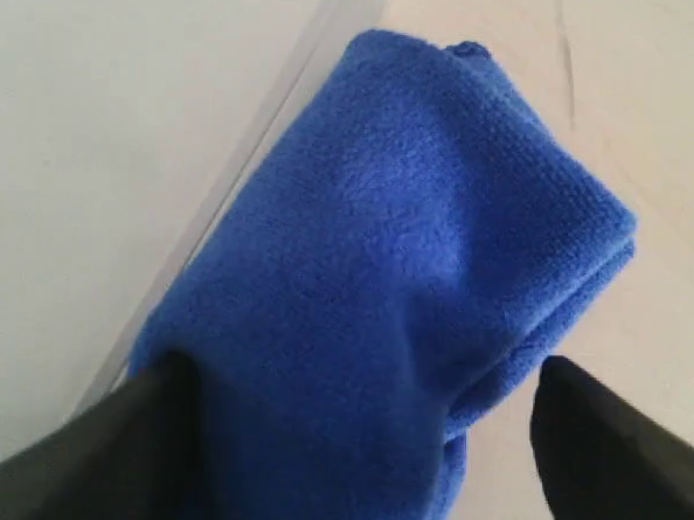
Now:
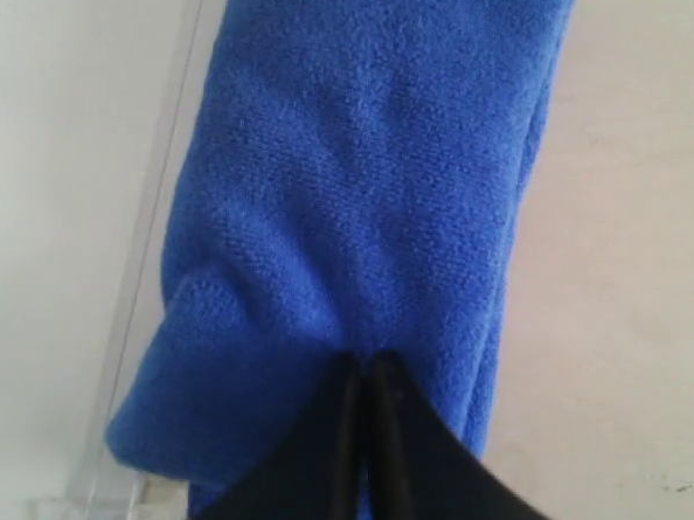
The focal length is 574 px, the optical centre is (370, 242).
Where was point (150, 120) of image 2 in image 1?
[175, 246]
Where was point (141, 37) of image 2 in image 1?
[199, 148]
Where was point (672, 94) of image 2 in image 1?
[686, 386]
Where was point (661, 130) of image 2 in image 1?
[666, 418]
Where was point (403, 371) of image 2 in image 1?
on the gripper
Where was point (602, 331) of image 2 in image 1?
out of view
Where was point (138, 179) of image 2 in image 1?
[138, 309]
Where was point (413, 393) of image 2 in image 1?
on the gripper
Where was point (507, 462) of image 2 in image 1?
out of view
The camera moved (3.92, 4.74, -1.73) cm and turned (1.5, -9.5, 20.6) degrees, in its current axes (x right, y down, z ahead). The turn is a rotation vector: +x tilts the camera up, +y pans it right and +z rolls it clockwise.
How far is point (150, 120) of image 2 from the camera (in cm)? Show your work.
Match in image 1: (175, 246)
Lens distortion: small
Corrected for the turn = (175, 246) rotated by (-1.5, 9.5, -20.6) degrees = (290, 310)
Parallax in y = 310 - 120 = 190 px
Pixels from centre = 310 - 242 = 68 px
Depth = (focal length · move down - pixels from centre · move ahead) / parallax = (574 · 4.74 - 68 · (-1.73)) / 190 = (2720.76 - (-117.64)) / 190 = 2838.4 / 190 = 14.9 cm
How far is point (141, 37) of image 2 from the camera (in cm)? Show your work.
Match in image 1: (199, 148)
Lens distortion: small
Corrected for the turn = (199, 148) rotated by (-1.5, 9.5, -20.6) degrees = (279, 213)
Parallax in y = 213 - 37 = 176 px
Pixels from centre = 213 - 242 = -29 px
Depth = (focal length · move down - pixels from centre · move ahead) / parallax = (574 · 4.74 - (-29) · (-1.73)) / 176 = (2720.76 - 50.17) / 176 = 2670.59 / 176 = 15.2 cm
